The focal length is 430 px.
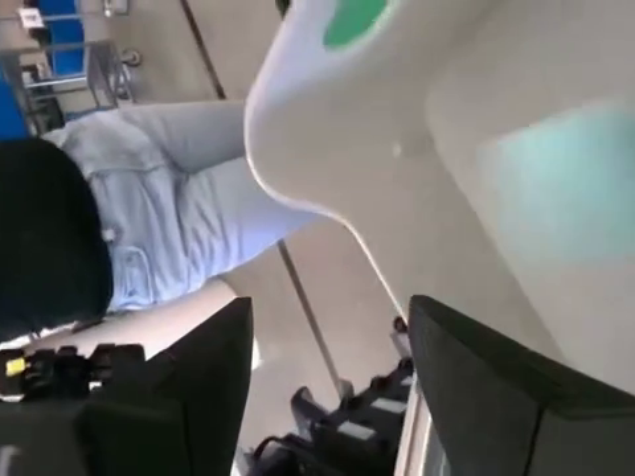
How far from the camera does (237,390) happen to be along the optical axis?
3.29 inches

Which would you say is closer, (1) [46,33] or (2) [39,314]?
(2) [39,314]

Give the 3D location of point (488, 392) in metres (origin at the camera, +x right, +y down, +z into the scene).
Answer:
(0.028, 0.025, 0.072)

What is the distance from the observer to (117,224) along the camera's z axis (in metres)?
0.54

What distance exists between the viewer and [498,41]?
0.15 m

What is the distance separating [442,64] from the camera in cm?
15.3

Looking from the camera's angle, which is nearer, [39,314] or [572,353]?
[572,353]

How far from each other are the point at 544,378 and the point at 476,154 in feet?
0.39

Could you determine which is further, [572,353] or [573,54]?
[572,353]

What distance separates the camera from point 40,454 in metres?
0.03

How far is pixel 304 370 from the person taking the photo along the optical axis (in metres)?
1.83

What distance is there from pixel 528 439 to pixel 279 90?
3.99 inches

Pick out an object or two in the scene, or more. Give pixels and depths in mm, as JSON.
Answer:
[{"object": "mint block", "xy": [578, 146], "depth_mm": 142}]

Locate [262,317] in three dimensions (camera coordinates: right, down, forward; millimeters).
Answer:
(-262, 376, 1990)

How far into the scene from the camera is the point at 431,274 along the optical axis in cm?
15.7

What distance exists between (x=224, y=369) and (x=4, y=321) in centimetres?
55.3

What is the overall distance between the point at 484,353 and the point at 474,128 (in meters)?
0.11

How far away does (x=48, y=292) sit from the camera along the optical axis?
50.0cm
